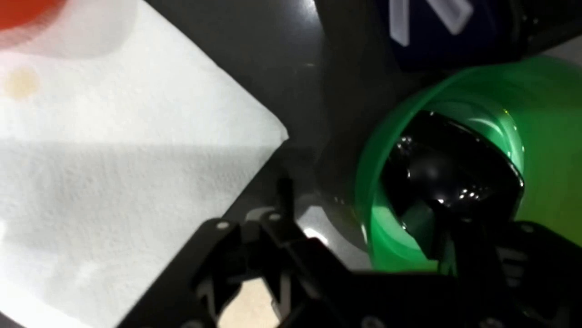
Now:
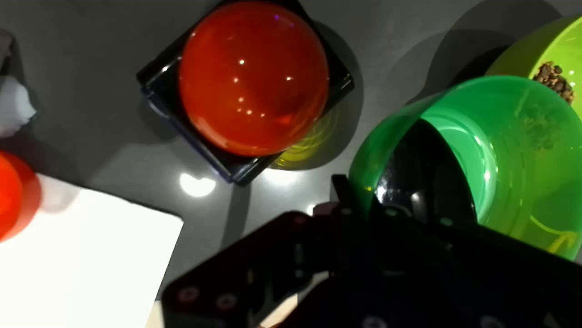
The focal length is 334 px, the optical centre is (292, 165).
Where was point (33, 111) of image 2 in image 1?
out of view
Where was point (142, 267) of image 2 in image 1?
[195, 186]
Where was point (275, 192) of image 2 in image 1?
hidden
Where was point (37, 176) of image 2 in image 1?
out of view
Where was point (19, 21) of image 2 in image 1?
out of view
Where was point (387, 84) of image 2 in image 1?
out of view
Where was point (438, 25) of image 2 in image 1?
out of view
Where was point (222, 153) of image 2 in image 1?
out of view
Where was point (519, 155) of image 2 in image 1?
out of view
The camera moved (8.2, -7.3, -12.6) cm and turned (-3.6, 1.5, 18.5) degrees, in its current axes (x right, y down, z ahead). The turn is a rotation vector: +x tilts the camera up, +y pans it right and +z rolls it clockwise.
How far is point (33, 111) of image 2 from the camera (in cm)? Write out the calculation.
Match in image 1: out of view, so can't triangulate
Estimated depth ≈ 24.9 cm
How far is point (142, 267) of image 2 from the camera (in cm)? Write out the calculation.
Match in image 1: (195, 186)
Lens distortion: small
With the camera's turn undone = (195, 186) rotated by (3.6, -1.5, -18.5) degrees = (194, 197)
Shift in y = 197 - 267 = -70 px
Pixels from centre = 197 - 165 = 32 px
Depth = (focal length * move down - pixels from centre * move ahead) / shift = (334 * (-7.3) - 32 * (-12.6)) / (-70) = (-2438.2 - (-403.2)) / (-70) = -2035 / (-70) = 29.1 cm
